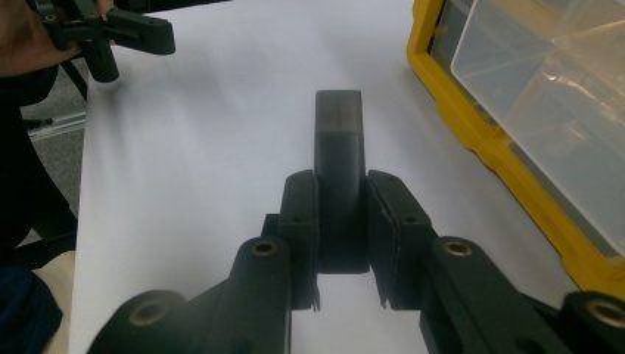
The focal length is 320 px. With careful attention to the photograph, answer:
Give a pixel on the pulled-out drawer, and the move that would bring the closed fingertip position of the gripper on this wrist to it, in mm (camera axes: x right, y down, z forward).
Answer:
(546, 111), offset (141, -48, 91)

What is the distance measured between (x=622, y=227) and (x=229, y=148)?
0.284m

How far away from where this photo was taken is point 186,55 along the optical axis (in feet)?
1.205

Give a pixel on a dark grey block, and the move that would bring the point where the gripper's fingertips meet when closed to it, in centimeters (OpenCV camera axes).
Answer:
[339,133], offset (-0.1, -1.9, -1.9)

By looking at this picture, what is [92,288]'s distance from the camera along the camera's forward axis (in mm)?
222

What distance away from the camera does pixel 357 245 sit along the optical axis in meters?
0.089

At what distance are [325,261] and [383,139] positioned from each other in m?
0.221

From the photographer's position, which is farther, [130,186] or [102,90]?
[102,90]

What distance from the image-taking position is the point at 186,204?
25.9 cm

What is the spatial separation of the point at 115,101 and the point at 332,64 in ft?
0.755

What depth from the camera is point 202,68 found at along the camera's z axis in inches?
13.92

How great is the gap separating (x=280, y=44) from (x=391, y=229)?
0.350 metres

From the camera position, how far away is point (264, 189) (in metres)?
0.265

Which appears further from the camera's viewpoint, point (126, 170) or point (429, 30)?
point (429, 30)

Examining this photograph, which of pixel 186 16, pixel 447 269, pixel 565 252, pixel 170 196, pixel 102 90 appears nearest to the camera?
pixel 447 269

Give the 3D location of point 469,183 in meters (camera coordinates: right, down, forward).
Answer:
(0.130, 0.006, 0.264)

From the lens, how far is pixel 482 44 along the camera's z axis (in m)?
0.241

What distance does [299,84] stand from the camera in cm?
33.6

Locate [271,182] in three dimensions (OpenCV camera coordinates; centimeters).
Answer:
(-3.4, 0.5, 26.9)
